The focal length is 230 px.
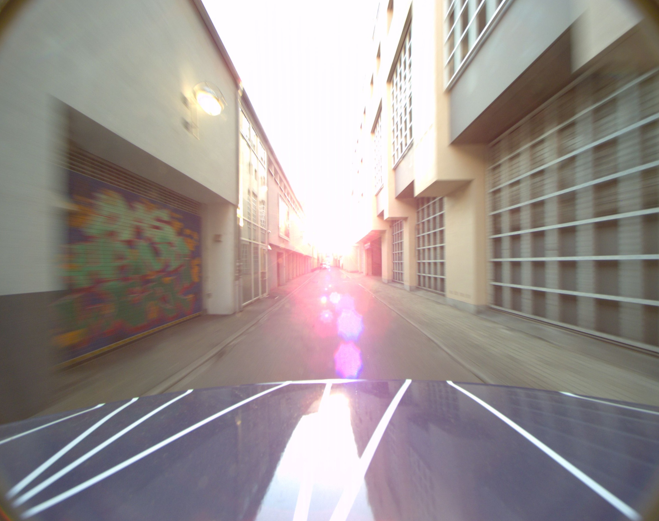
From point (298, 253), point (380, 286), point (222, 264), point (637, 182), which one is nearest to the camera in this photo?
point (637, 182)

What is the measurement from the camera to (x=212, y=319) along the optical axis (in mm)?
7022

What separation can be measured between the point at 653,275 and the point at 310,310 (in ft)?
24.5

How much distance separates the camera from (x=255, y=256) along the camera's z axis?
9638 mm

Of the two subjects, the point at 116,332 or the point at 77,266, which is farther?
the point at 116,332

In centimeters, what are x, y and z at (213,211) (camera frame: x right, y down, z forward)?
(-350, -146, 705)

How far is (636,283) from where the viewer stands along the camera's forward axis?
10.4 feet

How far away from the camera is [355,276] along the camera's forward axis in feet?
84.1

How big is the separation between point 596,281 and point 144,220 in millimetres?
8357

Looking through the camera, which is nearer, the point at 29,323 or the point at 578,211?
the point at 29,323

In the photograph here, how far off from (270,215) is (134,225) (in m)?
7.77

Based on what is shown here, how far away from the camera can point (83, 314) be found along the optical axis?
3687mm

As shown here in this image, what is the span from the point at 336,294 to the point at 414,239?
481cm

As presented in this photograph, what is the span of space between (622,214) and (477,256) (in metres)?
2.80

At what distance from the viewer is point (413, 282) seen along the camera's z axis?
1129 cm

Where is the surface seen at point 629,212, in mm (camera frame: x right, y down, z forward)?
(4155, -653, 3205)

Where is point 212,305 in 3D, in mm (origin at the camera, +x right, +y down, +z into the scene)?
(-3514, 1365, 7010)

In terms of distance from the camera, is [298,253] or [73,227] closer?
[73,227]

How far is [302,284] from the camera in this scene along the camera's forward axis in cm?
1837

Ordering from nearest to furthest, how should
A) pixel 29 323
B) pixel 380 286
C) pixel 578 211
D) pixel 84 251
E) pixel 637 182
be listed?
pixel 29 323 < pixel 637 182 < pixel 84 251 < pixel 578 211 < pixel 380 286

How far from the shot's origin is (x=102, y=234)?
4015 millimetres

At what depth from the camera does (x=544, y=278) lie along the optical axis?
4620 millimetres

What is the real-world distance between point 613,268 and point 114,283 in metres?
8.09
